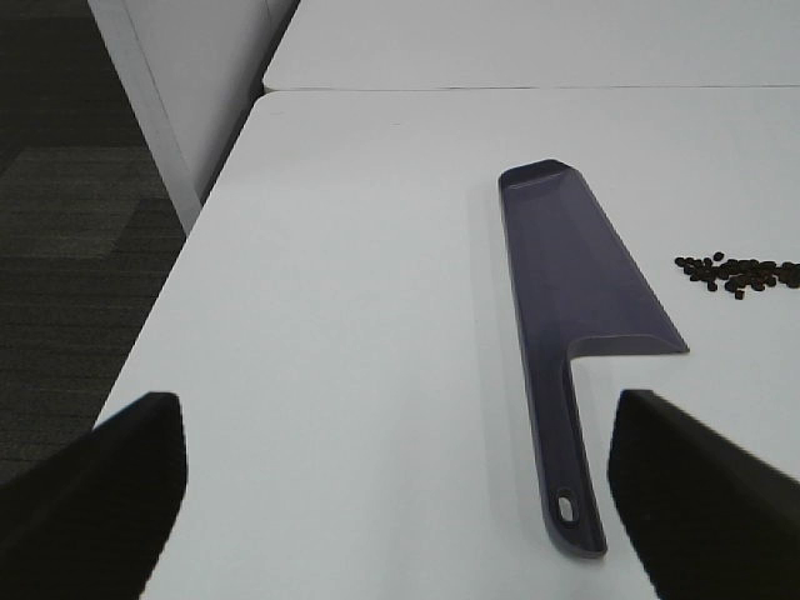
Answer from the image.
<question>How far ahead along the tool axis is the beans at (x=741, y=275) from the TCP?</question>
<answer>32.9 centimetres</answer>
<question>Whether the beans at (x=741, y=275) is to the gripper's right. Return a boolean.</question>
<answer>true</answer>
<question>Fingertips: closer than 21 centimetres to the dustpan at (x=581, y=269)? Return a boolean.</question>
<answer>false</answer>
